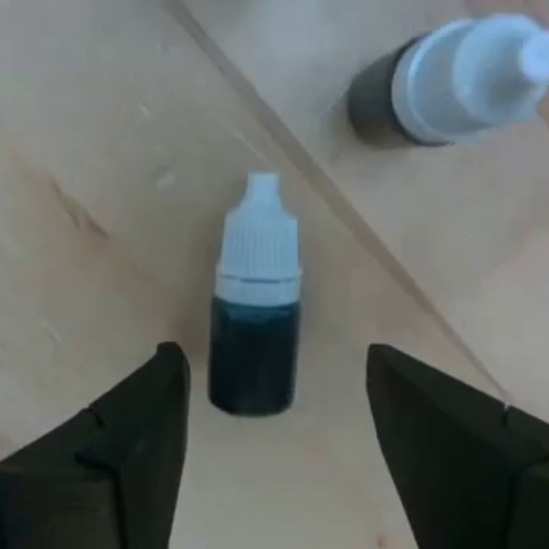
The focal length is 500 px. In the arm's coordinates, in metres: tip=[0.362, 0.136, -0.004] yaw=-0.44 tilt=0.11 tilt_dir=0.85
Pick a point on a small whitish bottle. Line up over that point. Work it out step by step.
Small whitish bottle: at (255, 313)
Spot straight below the gripper: (279, 361)
Gap right in the picture ≈ -0.007 m
Gap up in the picture ≈ 0.014 m
Picture right, in the arm's axes = (cos(yaw), sin(yaw)) = (cos(-0.44), sin(-0.44)) = (0.905, -0.426)
Picture up, in the arm's axes = (-sin(yaw), cos(yaw)) = (0.426, 0.905)
Move = gap right × picture right + gap up × picture up = -0.007 × (0.905, -0.426) + 0.014 × (0.426, 0.905) = (0.000, 0.016) m
Goal = tip + move = (0.362, 0.136) + (0.000, 0.016) = (0.362, 0.152) m
Distance to move = √(0.000² + 0.016²) = 0.016 m
Lined up already (within 0.02 m)? 0.016 < 0.02, so yes
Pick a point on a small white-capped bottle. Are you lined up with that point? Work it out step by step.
Small white-capped bottle: at (462, 83)
Spot straight below the gripper: (279, 361)
Gap right in the picture ≈ 0.019 m
Gap up in the picture ≈ 0.053 m
Picture right, in the arm's axes = (cos(yaw), sin(yaw)) = (cos(-0.44), sin(-0.44)) = (0.905, -0.426)
Picture up, in the arm's axes = (-sin(yaw), cos(yaw)) = (0.426, 0.905)
Move = gap right × picture right + gap up × picture up = 0.019 × (0.905, -0.426) + 0.053 × (0.426, 0.905) = (0.040, 0.040) m
Goal = tip + move = (0.362, 0.136) + (0.040, 0.040) = (0.402, 0.176) m
Distance to move = √(0.040² + 0.040²) = 0.057 m
Lined up (within 0.02 m)? 0.057 ≥ 0.02, so no
